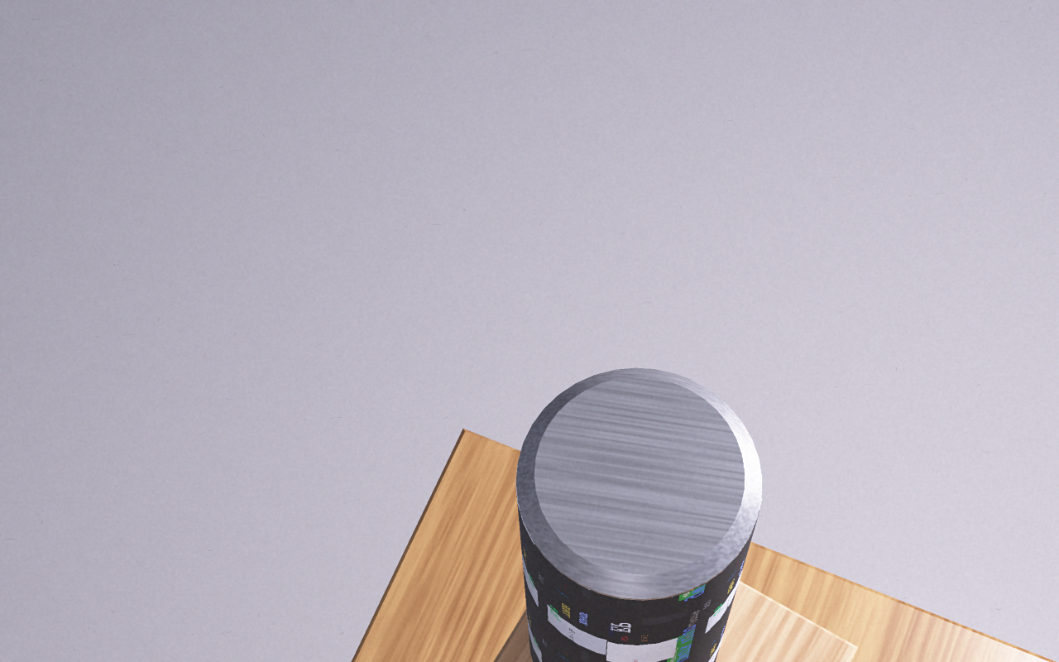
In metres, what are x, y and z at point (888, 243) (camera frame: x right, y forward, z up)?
(0.321, 1.537, 0.078)

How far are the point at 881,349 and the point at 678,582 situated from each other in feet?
3.832

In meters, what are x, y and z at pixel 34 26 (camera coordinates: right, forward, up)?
(-0.479, 1.660, 0.295)

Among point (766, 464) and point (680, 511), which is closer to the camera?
point (680, 511)

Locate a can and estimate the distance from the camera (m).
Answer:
(634, 519), 0.362 m

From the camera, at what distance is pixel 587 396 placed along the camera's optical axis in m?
0.374

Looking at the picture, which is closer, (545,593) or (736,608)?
(545,593)

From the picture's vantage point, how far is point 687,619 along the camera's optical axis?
1.248 ft

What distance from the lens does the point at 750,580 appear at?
2.540 feet

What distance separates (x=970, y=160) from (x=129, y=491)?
0.807 m

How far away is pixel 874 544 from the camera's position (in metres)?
1.417

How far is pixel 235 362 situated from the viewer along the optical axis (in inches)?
59.11

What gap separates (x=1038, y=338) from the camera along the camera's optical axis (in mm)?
1494

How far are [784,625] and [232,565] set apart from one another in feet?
3.257

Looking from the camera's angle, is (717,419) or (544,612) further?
(544,612)

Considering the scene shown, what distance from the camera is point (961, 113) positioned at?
159.4cm

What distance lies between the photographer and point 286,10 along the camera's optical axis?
1.661m

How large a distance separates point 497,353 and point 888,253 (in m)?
0.361
